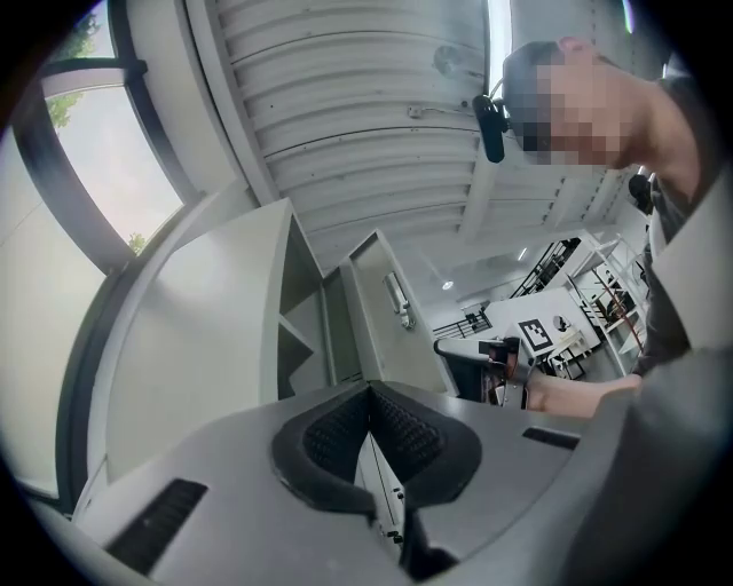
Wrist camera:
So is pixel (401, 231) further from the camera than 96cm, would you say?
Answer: Yep.
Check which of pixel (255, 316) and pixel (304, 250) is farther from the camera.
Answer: Pixel (304, 250).
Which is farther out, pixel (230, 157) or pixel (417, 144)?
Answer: Pixel (417, 144).
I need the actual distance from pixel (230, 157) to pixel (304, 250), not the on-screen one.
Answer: ~97.4cm.
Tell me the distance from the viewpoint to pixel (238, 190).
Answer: ~80.4cm.
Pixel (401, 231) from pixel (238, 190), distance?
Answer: ~151.0cm.
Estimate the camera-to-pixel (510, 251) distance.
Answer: ~196.7cm.
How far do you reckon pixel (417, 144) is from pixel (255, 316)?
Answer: ~163.5cm.
